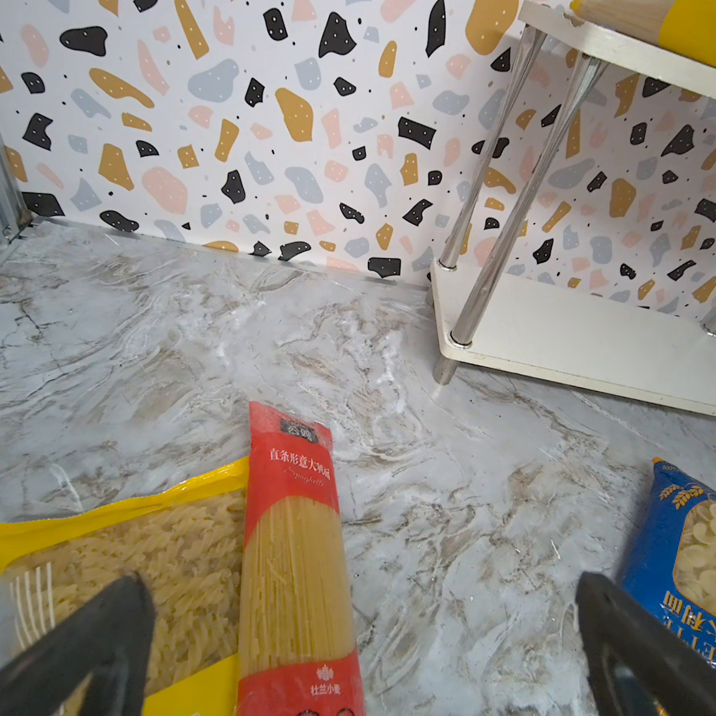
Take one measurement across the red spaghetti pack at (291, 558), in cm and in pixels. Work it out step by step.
Actual span ≈ 7.3 cm
Edge pixels: (243, 558), (345, 558)
Span in the image = 345 − 243 = 102 px
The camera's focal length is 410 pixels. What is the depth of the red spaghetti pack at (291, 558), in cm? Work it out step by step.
Distance = focal length × actual span ÷ span in the image = 410 × 7.3 ÷ 102 = 29.3 cm
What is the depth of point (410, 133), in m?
0.550
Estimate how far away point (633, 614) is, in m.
0.078
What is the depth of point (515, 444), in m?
0.486
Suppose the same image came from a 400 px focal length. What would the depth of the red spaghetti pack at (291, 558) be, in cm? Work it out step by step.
Distance = focal length × actual span ÷ span in the image = 400 × 7.3 ÷ 102 = 28.6 cm
